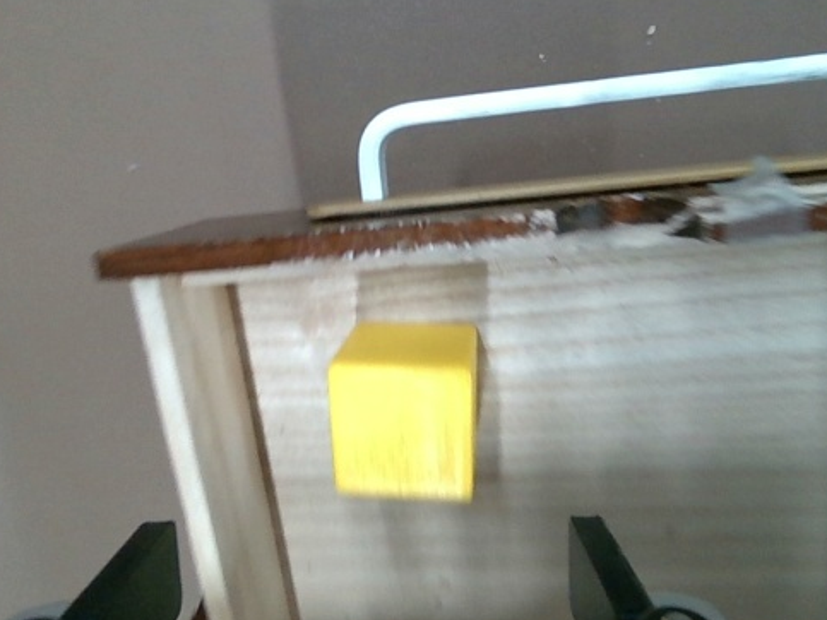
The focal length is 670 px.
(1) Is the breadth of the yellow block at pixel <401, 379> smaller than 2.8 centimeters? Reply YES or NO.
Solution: NO.
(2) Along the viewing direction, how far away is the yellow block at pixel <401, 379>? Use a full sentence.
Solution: Along the camera's viewing axis, the yellow block at pixel <401, 379> is 8.7 inches out.
